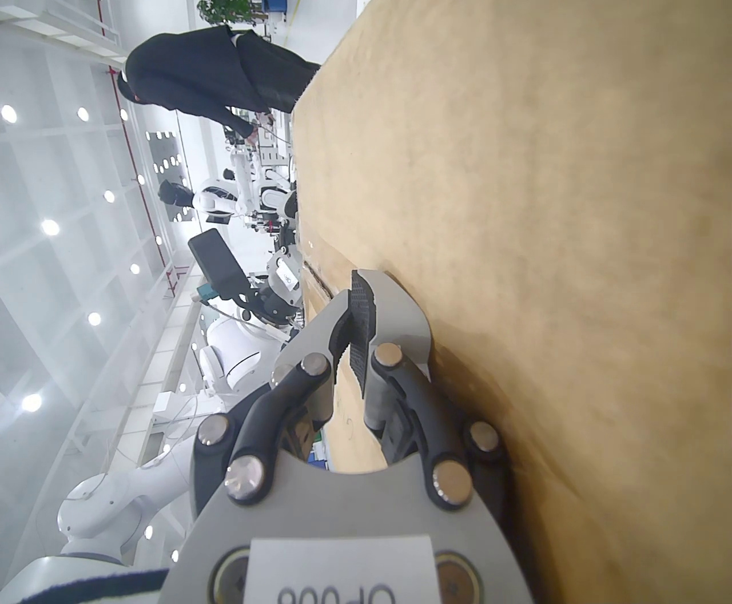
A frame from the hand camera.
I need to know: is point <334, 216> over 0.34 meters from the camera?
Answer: No.
